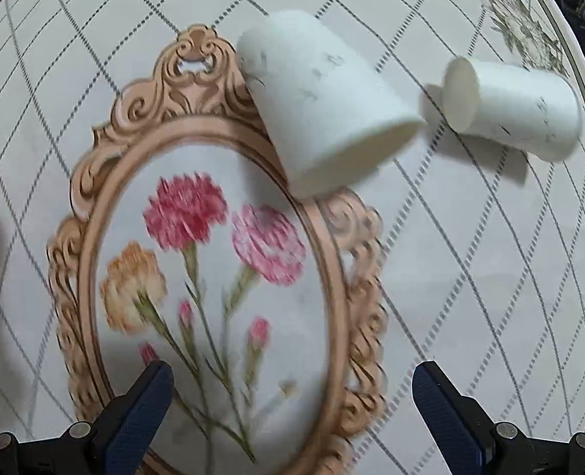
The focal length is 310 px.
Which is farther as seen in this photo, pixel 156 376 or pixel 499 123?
pixel 499 123

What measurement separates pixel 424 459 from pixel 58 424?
288mm

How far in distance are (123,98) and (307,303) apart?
183 millimetres

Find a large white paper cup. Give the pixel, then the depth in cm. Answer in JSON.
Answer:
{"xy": [325, 99], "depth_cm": 12.0}

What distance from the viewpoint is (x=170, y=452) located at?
16.5cm

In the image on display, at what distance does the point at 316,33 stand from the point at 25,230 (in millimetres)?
224

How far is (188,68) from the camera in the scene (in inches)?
7.17

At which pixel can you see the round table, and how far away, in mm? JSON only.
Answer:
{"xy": [524, 288], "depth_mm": 198}

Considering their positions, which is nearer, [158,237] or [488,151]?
[158,237]

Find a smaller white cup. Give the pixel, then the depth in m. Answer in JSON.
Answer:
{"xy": [513, 107], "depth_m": 0.147}

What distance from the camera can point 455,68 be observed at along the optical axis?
167 millimetres

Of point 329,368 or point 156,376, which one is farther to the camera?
point 329,368

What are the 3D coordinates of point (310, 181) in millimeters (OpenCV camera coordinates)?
(8, -26, 144)

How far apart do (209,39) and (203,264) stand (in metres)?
0.158

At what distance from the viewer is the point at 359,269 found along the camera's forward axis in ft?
0.605

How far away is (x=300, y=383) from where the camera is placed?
17.7 cm

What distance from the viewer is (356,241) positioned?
18.6 centimetres

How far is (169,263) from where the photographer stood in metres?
0.174

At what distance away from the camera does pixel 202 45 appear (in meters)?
0.185

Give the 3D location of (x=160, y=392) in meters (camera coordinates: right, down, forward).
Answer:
(-0.047, 0.054, 0.094)
